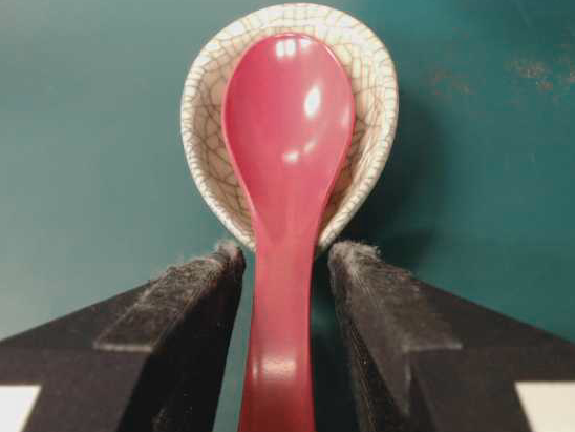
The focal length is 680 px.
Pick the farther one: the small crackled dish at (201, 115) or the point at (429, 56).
The point at (429, 56).
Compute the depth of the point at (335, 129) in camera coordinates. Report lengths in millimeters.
197 millimeters.
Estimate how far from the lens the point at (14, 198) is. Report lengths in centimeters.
22 centimeters.
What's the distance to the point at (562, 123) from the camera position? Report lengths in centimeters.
22 centimeters.
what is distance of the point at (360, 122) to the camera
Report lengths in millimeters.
204 millimeters.
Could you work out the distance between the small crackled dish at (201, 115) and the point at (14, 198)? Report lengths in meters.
0.07 meters.
